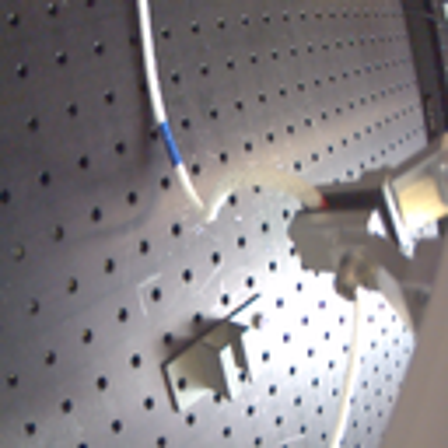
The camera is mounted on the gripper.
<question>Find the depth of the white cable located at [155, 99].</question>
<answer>Approximately 222 millimetres</answer>
